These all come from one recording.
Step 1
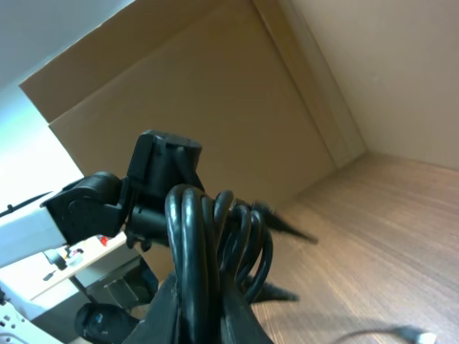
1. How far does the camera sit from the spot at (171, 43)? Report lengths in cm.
87.6 cm
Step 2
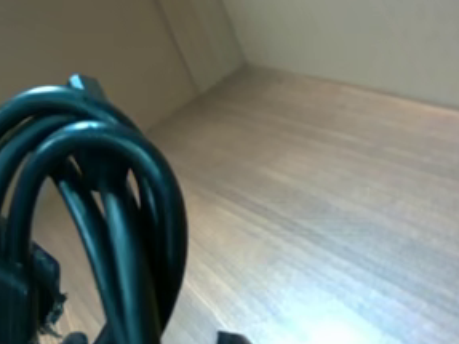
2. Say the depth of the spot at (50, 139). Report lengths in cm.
9.6 cm
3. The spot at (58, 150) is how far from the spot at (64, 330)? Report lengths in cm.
55.6 cm
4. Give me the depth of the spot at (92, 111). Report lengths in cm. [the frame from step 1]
88.7 cm
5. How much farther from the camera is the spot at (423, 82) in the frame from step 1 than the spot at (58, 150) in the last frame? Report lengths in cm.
55.2 cm
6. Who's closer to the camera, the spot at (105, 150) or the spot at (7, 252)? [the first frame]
The spot at (7, 252)
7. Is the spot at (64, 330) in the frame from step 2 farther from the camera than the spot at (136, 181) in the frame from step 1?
Yes
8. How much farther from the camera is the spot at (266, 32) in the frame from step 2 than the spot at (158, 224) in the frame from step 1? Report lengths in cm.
55.5 cm
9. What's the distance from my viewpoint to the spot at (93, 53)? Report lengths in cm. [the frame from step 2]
84.6 cm
